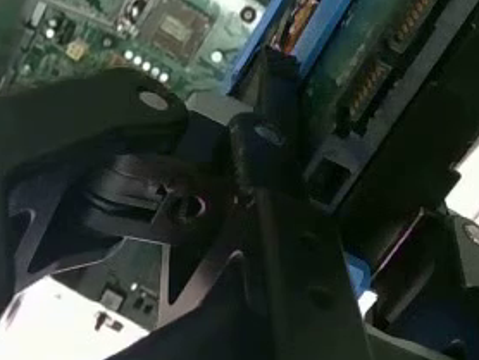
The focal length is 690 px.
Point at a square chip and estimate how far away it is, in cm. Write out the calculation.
Pixel: (174, 24)
Endpoints: (149, 10), (201, 44)
Size in pixels = √((201 − 149)² + (44 − 10)²) = 62 px
Physical size ≈ 4.3 cm
Distance = focal length × physical size / size in pixels = 690 × 4.3 / 62 = 47.9 cm
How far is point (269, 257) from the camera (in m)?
0.083
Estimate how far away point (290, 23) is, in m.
0.180
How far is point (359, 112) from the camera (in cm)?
12.3
